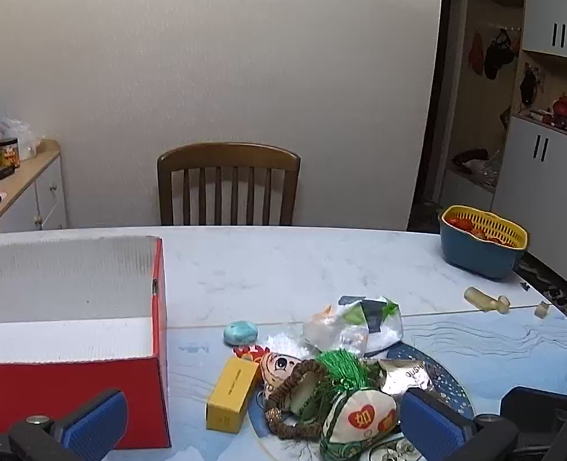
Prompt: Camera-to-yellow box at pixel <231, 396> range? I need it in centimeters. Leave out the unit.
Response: 35.4

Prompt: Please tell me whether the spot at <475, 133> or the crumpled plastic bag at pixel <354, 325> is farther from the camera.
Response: spot at <475, 133>

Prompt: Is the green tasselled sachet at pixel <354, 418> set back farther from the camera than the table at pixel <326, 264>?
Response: no

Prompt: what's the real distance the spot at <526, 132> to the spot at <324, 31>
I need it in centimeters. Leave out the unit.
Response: 177.6

